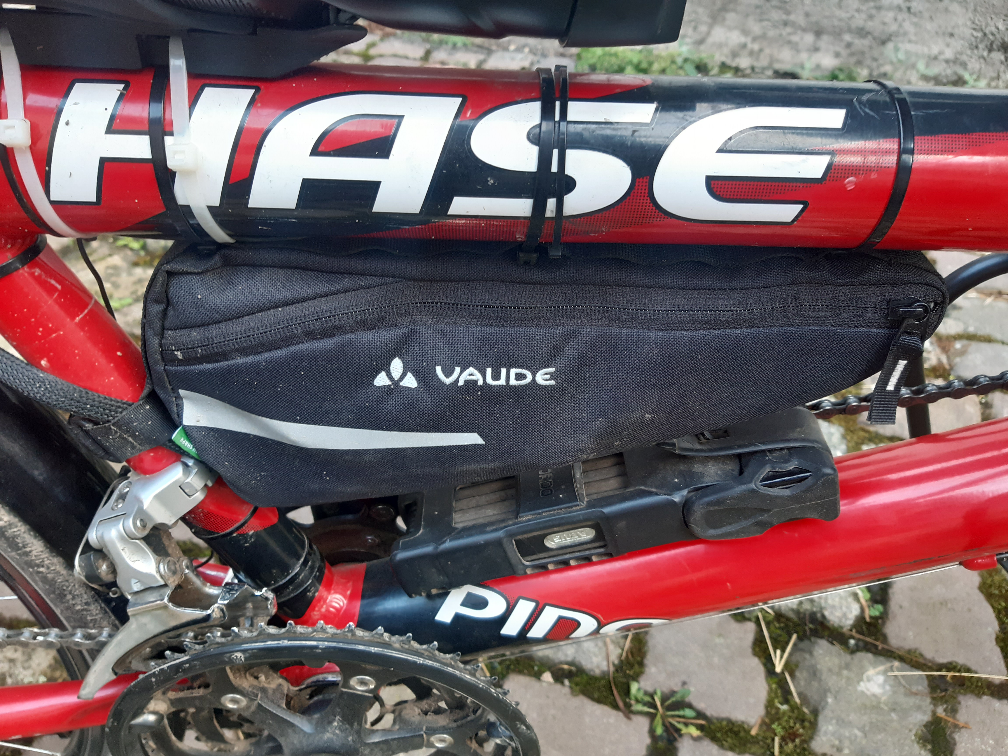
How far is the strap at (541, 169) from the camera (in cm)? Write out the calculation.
Edges: (550, 69), (530, 263)
Real size ≈ 6.6 cm
Size in the image = √((550 − 530)² + (263 − 69)²) = 195 px
Focal length ≈ 760 px
Depth = focal length × real size ÷ size in the image = 760 × 6.6 ÷ 195 = 25.7 cm
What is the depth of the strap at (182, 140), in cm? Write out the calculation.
Edges: (170, 35), (223, 242)
Real size ≈ 6.9 cm
Size in the image = √((223 − 170)² + (242 − 35)²) = 214 px
Depth = focal length × real size ÷ size in the image = 760 × 6.9 ÷ 214 = 24.5 cm
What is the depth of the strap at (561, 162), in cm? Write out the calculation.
Edges: (561, 65), (556, 257)
Real size ≈ 6.5 cm
Size in the image = √((561 − 556)² + (257 − 65)²) = 192 px
Depth = focal length × real size ÷ size in the image = 760 × 6.5 ÷ 192 = 25.7 cm
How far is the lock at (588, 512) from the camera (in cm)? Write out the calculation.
Edges: (392, 553), (831, 458)
Real size ≈ 21.2 cm
Size in the image = √((831 − 392)² + (553 − 458)²) = 449 px
Depth = focal length × real size ÷ size in the image = 760 × 21.2 ÷ 449 = 35.9 cm
